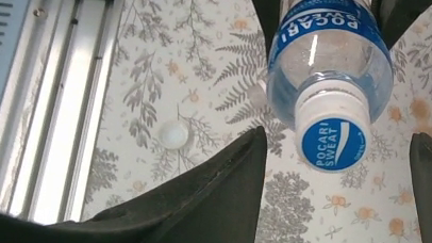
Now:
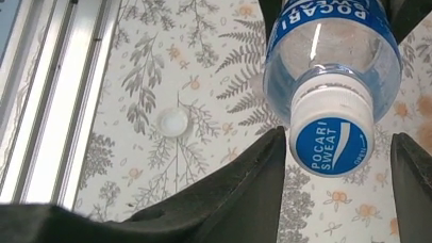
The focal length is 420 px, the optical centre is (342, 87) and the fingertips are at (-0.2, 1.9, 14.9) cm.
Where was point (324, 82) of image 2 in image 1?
[323, 88]
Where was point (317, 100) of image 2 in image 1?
[318, 104]
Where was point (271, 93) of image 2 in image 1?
[275, 101]
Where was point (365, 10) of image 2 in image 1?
[357, 20]
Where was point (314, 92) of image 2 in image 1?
[315, 97]
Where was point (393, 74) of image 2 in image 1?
[386, 77]
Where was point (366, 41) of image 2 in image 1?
[359, 48]
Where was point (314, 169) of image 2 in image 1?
[319, 166]
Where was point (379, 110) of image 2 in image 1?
[374, 111]
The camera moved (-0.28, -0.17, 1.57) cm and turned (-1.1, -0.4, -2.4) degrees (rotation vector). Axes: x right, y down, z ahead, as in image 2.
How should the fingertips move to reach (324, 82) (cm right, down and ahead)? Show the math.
Match in image 1: (323, 88)
Lens distortion: small
With the camera's turn undone = (323, 88) rotated by (1.1, 0.4, 2.4) degrees = (326, 79)
Disparity in y = 79 - 82 = -3 px, too small to triangulate
Depth by eye ≈ 14.6 cm
Right of the camera = (x - centre x) · depth / focal length = (324 - 342) · 14.6 / 420 = -0.6 cm
Down from the camera = (y - centre y) · depth / focal length = (82 - 87) · 14.6 / 420 = -0.2 cm
From the fingertips = (right, down, depth) - fingertips = (-0.6, -0.2, 14.6) - (-0.2, 1.9, 14.9) = (-0.4, -2.1, -0.3) cm
Is that point where the fingertips would close? maybe
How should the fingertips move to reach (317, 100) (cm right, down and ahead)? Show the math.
Match in image 1: (318, 104)
Lens distortion: small
With the camera's turn undone = (318, 104) rotated by (1.1, 0.4, 2.4) degrees = (320, 95)
Disparity in y = 95 - 100 = -5 px, too small to triangulate
Depth by eye ≈ 14.0 cm
Right of the camera = (x - centre x) · depth / focal length = (317 - 342) · 14.0 / 420 = -0.8 cm
Down from the camera = (y - centre y) · depth / focal length = (100 - 87) · 14.0 / 420 = 0.4 cm
From the fingertips = (right, down, depth) - fingertips = (-0.8, 0.4, 14.0) - (-0.2, 1.9, 14.9) = (-0.6, -1.5, -0.9) cm
Is that point where the fingertips would close? maybe
